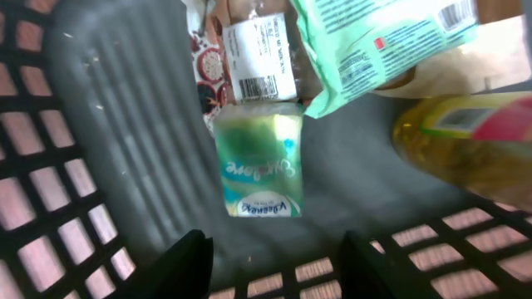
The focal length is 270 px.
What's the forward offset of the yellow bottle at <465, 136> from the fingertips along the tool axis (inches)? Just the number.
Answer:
1.7
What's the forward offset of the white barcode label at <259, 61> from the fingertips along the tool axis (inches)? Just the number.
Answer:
3.6
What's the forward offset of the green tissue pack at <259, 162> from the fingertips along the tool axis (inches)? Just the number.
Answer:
2.7
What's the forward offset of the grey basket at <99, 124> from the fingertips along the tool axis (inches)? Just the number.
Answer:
4.5
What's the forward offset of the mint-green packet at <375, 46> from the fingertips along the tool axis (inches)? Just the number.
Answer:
3.0
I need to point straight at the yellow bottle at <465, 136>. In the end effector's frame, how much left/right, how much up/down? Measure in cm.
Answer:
9.3 right, 2.3 up
